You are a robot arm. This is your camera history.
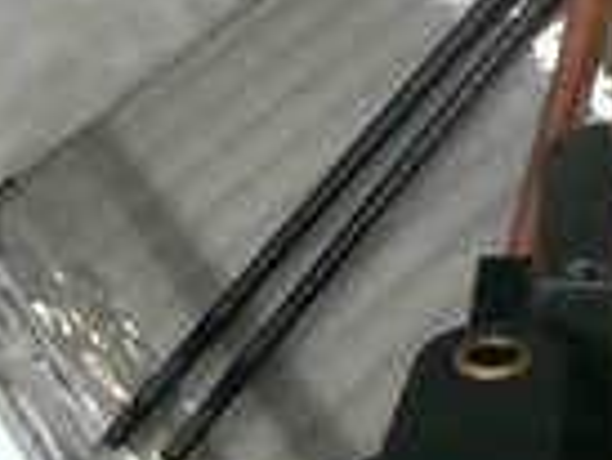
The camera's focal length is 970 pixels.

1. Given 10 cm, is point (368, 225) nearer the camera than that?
no
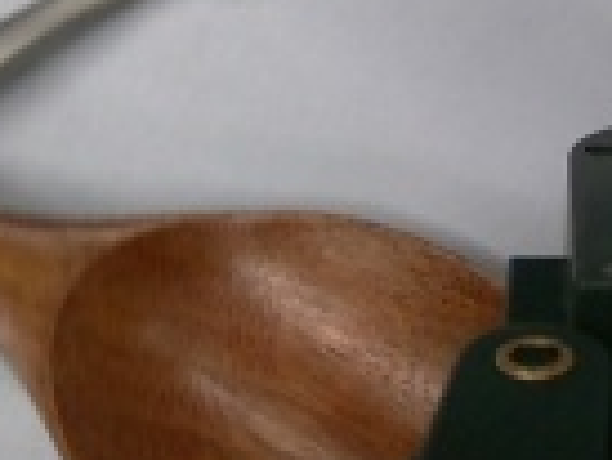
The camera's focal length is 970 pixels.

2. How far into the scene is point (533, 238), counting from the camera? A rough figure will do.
12 cm
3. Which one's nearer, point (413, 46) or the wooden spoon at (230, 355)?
the wooden spoon at (230, 355)
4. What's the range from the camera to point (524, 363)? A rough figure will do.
7 cm
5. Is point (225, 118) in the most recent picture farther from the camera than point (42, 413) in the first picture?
no
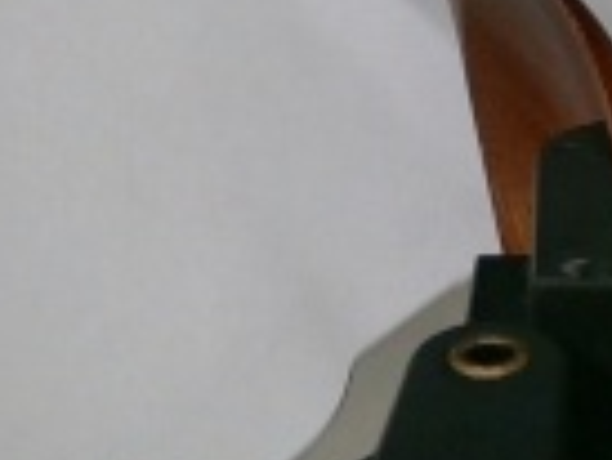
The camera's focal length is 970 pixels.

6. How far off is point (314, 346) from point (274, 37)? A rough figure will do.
9 cm
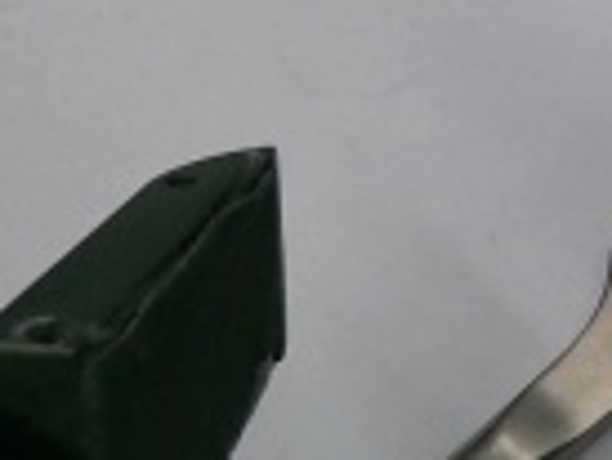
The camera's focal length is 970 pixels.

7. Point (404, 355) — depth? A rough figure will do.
15 cm
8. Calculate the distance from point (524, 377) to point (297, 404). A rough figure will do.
3 cm
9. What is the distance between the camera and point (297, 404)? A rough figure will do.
15 cm
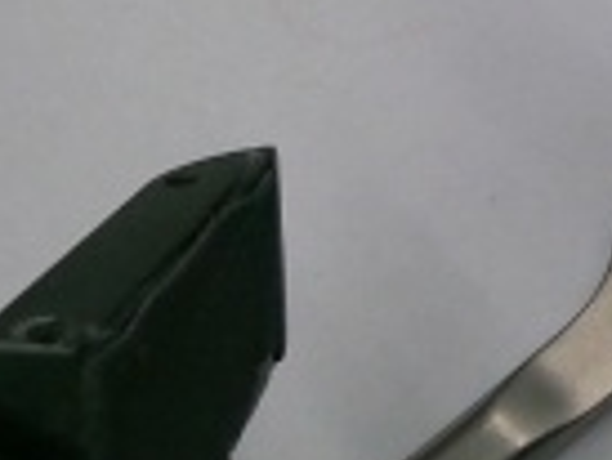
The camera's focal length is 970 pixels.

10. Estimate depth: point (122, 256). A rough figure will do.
7 cm
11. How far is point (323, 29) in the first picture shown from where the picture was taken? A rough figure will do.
23 cm
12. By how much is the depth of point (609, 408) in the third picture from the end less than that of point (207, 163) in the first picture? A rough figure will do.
15 cm
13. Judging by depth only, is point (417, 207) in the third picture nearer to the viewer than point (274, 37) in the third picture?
yes
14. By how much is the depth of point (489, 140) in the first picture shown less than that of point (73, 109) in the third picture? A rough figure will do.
6 cm
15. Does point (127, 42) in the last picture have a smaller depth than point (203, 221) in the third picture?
yes
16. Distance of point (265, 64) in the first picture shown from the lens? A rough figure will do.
23 cm
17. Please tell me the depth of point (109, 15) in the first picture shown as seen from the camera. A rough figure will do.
22 cm
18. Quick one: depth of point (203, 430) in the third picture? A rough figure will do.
21 cm
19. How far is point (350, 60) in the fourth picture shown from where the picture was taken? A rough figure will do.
19 cm
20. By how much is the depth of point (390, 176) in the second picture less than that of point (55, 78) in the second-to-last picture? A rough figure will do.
8 cm
